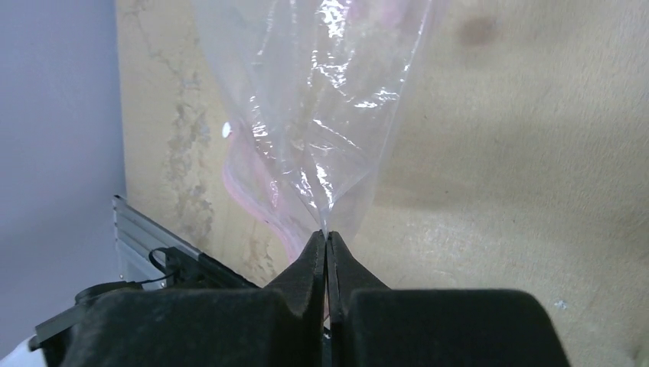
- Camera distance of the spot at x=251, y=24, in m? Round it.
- 0.29 m
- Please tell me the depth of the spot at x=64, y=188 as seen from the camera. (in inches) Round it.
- 19 in
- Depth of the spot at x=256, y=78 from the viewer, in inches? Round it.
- 11 in
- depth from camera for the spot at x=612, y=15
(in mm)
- 146 mm
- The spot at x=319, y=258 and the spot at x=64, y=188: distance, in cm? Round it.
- 55 cm
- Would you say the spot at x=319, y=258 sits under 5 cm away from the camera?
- no
